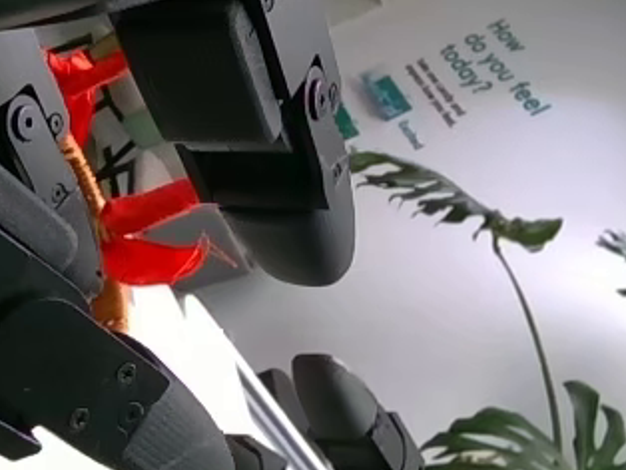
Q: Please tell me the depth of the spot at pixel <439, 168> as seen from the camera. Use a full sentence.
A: In this image, the depth of the spot at pixel <439, 168> is roughly 3.45m.
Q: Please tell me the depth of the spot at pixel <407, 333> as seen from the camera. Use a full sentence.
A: In this image, the depth of the spot at pixel <407, 333> is roughly 3.01m.
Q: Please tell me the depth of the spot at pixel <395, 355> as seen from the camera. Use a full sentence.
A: In this image, the depth of the spot at pixel <395, 355> is roughly 2.98m.
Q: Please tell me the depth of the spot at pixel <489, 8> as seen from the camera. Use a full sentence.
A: In this image, the depth of the spot at pixel <489, 8> is roughly 3.94m.
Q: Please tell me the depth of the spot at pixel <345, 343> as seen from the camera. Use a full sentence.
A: In this image, the depth of the spot at pixel <345, 343> is roughly 3.07m.
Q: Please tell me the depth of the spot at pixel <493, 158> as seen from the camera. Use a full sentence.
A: In this image, the depth of the spot at pixel <493, 158> is roughly 3.38m.
